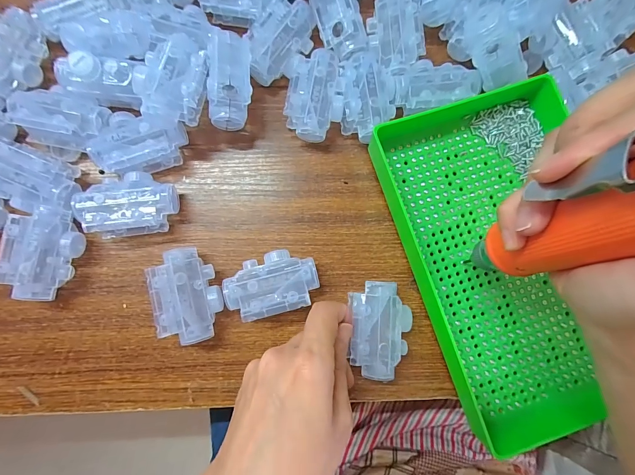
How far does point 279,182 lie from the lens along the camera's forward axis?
265mm

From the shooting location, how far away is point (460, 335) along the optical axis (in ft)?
0.793

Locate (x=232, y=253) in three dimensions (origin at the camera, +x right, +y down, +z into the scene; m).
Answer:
(-0.070, 0.013, 0.258)

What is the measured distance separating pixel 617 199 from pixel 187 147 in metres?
0.272

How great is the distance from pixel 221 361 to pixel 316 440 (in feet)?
0.376

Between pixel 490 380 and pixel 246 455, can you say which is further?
pixel 490 380

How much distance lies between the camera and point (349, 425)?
0.583 ft

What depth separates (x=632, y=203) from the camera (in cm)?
10.3

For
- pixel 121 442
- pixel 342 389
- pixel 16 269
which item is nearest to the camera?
pixel 342 389

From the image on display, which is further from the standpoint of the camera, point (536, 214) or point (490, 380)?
point (490, 380)

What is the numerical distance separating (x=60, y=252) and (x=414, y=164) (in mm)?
283

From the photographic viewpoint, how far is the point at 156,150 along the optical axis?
0.238 m

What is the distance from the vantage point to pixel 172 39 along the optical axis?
0.768 feet

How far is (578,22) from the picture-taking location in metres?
0.252

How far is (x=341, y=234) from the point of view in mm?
261

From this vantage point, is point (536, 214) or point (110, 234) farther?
point (110, 234)

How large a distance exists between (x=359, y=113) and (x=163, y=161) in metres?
0.165

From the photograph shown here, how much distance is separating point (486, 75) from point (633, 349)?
209mm

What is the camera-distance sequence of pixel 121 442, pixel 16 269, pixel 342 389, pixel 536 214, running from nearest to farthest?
1. pixel 536 214
2. pixel 342 389
3. pixel 16 269
4. pixel 121 442

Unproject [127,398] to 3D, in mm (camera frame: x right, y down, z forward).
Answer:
(-146, 124, 239)

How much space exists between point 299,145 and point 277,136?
0.067ft

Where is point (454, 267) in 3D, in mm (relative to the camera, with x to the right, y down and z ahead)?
(109, 24, 248)

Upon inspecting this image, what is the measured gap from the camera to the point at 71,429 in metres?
1.316
